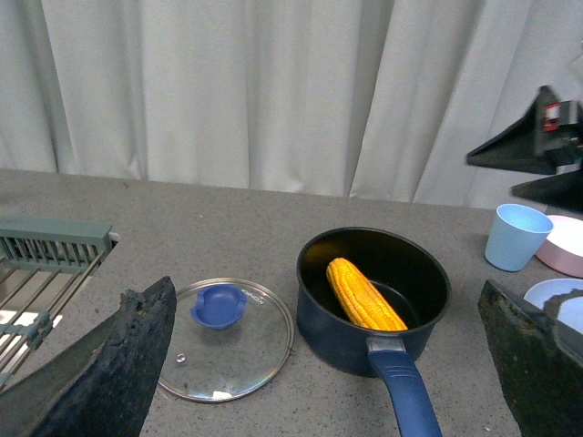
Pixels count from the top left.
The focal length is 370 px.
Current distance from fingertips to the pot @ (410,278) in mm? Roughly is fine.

approx 394 millimetres

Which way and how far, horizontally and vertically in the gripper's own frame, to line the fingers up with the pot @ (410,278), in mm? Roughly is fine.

Go 143 millimetres right and 226 millimetres down.

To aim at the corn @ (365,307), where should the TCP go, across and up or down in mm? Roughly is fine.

Correction is 70 millimetres right and 205 millimetres down.

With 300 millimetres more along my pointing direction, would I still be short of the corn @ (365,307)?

No

